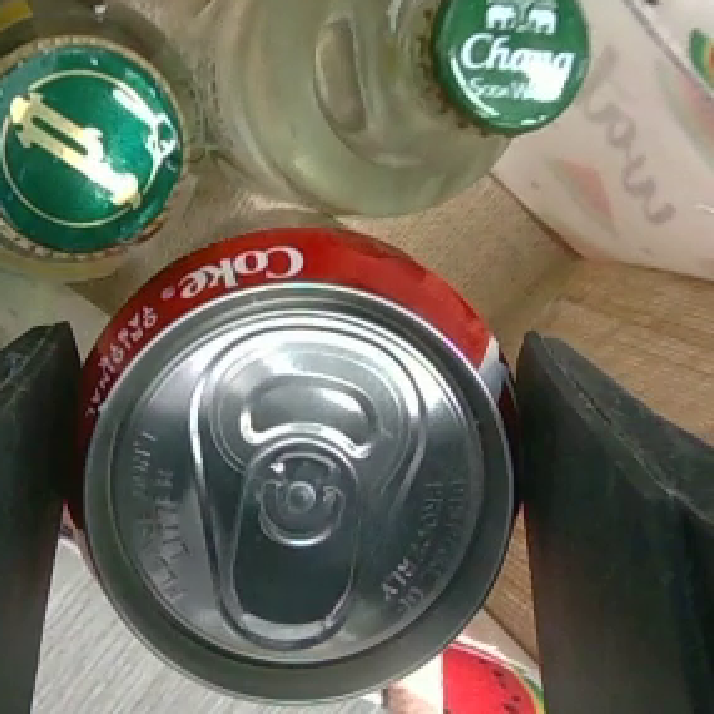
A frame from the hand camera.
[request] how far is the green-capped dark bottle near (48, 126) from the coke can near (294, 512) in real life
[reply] 56 mm.
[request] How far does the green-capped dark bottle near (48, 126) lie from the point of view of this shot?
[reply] 113 mm.
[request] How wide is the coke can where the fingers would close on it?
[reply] 55 mm.
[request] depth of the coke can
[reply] 124 mm.
